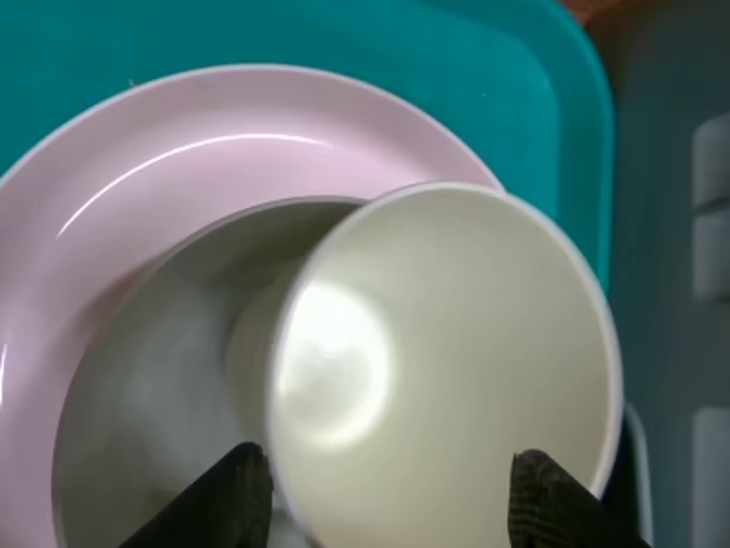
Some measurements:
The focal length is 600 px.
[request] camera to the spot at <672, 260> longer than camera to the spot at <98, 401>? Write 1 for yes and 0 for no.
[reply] 1
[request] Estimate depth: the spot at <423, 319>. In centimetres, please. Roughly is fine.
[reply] 15 cm
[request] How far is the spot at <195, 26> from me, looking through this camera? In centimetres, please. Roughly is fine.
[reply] 19 cm
